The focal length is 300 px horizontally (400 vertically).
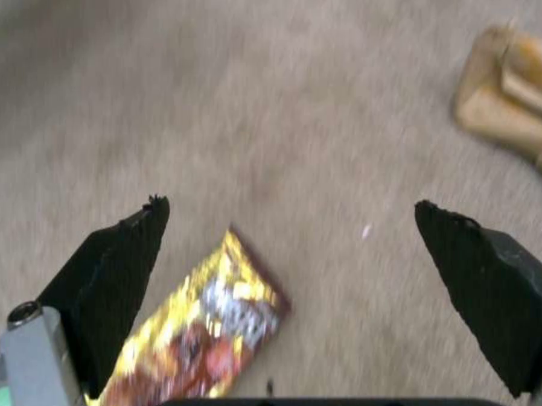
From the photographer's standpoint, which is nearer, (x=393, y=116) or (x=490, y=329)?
(x=490, y=329)

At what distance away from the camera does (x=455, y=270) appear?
99mm

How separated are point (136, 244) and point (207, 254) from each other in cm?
15.9

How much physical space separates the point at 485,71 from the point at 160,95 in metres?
0.36

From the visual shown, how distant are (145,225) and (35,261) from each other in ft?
0.72

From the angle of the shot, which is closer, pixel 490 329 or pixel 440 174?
pixel 490 329

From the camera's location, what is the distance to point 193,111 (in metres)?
0.33

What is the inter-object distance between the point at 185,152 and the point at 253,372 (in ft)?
0.58

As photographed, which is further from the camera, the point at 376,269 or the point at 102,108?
the point at 102,108

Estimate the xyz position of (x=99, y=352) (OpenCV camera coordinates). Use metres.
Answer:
(-0.044, 0.029, 0.076)

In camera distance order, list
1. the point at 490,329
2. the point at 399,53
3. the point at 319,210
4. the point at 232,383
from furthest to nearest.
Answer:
the point at 399,53 > the point at 319,210 > the point at 232,383 > the point at 490,329

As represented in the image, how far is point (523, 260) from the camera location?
0.263 ft

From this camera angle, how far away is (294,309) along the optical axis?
9.34 inches

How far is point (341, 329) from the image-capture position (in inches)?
9.09

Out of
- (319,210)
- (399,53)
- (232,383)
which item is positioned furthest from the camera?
(399,53)

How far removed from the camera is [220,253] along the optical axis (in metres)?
0.24

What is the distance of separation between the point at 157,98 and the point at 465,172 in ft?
1.10

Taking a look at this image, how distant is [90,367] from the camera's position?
0.07 metres

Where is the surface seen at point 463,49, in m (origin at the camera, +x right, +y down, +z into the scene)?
(0.250, -0.149, 0.381)

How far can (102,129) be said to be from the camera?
0.31 metres

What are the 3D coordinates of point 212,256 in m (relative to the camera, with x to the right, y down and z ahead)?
(-0.048, 0.033, 0.239)

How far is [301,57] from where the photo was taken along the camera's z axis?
369 mm

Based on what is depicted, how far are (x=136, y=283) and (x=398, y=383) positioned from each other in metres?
0.20
